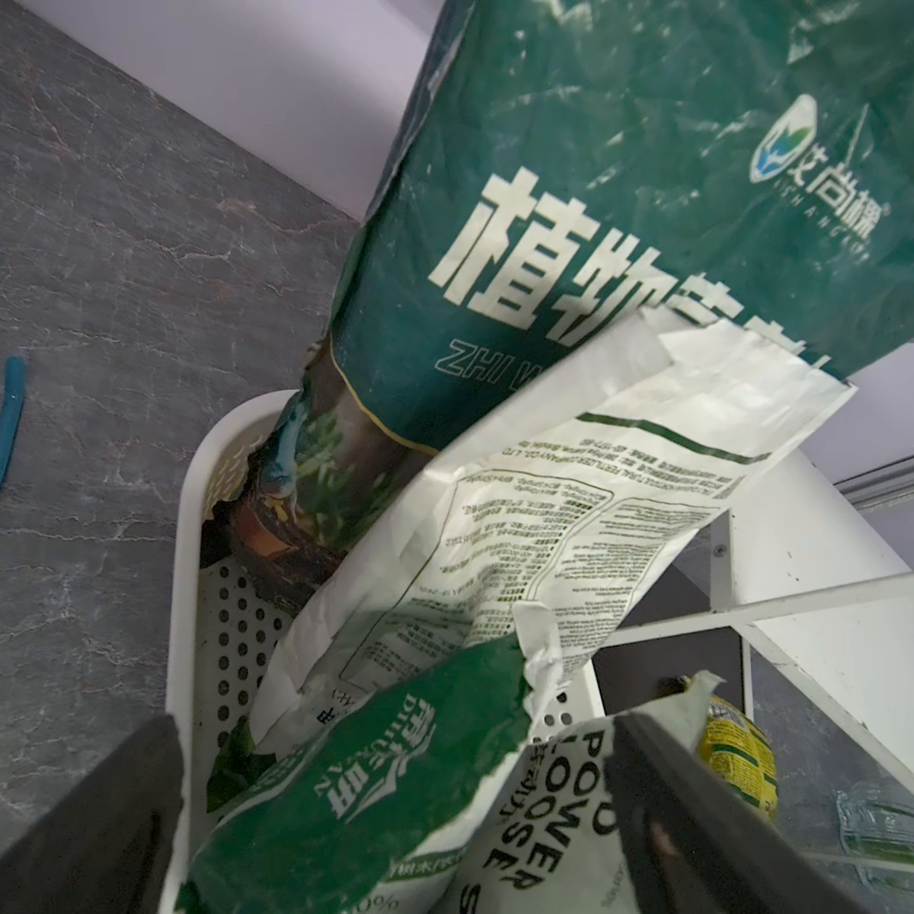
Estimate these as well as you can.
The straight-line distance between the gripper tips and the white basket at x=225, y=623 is 22.6 cm.
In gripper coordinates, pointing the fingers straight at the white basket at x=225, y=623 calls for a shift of 9.5 cm left and 12.9 cm down.
